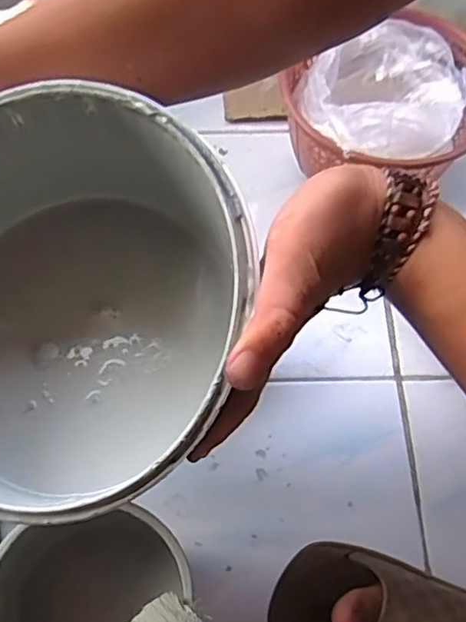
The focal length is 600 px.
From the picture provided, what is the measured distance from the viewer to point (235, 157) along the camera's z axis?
0.70 metres

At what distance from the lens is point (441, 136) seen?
56.5 cm

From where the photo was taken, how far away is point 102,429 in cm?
30.3

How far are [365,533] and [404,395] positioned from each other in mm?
138

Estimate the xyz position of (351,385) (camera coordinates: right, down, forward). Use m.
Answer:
(0.108, 0.072, 0.557)

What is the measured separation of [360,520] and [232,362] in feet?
1.02

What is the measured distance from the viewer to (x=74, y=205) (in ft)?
1.23

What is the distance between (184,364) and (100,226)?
0.10 meters

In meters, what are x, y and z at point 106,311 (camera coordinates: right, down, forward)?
(-0.072, 0.002, 0.338)

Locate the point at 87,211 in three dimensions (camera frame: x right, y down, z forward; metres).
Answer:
(-0.089, -0.056, 0.375)

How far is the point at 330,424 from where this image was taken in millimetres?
539

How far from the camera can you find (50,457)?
0.956ft

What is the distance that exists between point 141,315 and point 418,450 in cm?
32.1

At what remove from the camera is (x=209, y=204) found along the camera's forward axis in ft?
1.20

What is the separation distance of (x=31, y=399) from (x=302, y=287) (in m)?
0.16

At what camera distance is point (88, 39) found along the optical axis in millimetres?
313

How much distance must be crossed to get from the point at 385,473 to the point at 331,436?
0.06 m

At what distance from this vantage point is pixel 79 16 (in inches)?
12.22
